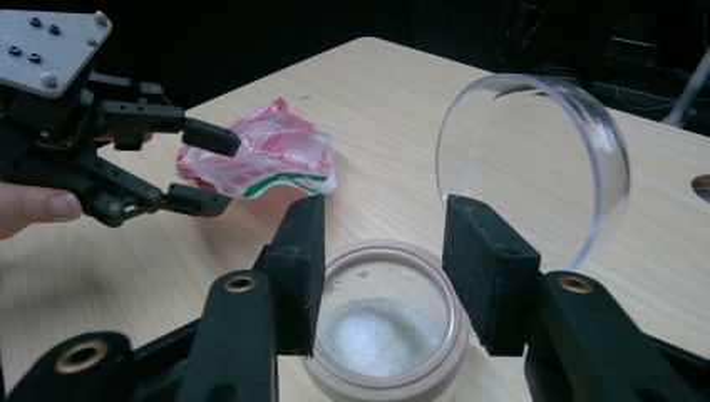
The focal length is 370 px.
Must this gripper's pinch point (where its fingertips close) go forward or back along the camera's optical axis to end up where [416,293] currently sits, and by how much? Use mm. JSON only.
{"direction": "forward", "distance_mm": 64}

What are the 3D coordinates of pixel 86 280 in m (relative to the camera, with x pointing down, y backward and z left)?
(0.068, -0.308, 0.228)

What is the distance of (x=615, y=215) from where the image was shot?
110 mm

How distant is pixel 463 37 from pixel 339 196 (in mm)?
1385

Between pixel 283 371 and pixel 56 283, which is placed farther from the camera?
pixel 56 283

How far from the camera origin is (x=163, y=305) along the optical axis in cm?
28.2

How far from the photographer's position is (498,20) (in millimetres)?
1424

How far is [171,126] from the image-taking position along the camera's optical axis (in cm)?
26.5

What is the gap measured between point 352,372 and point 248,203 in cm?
24.8

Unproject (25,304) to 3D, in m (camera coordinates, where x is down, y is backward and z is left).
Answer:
(0.085, -0.296, 0.269)

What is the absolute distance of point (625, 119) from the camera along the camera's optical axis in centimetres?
40.7

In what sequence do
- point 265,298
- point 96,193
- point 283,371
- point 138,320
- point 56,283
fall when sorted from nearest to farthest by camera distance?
point 265,298
point 96,193
point 283,371
point 138,320
point 56,283

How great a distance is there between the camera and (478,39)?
1473 millimetres

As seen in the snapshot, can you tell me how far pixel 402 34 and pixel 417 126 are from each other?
4.053 feet

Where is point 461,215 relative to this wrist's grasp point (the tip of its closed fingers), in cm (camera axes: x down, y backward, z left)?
(-0.3, 2.1, -1.8)

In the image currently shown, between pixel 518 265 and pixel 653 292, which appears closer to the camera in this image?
pixel 518 265

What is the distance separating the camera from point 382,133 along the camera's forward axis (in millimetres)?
427

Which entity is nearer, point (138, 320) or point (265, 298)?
point (265, 298)

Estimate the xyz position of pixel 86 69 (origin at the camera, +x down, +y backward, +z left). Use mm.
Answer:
(-68, -187, 139)

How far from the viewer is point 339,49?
2.057 feet

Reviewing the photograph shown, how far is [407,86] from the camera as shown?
1.664ft

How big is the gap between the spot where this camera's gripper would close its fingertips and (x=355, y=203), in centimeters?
23.3

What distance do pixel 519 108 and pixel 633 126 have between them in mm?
347

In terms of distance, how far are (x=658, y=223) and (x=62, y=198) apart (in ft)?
1.391

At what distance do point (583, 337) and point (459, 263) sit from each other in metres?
0.039

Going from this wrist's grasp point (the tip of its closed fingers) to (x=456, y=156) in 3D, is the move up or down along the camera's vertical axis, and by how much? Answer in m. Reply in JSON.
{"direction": "up", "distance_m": 0.027}

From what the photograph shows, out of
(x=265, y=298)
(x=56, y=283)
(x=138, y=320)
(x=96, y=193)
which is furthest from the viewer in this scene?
(x=56, y=283)
